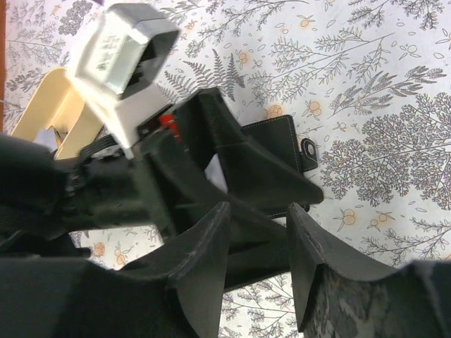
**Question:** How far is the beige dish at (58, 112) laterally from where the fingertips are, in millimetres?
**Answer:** left: 298 millimetres

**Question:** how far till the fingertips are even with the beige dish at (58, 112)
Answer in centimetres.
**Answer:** 27.3 centimetres

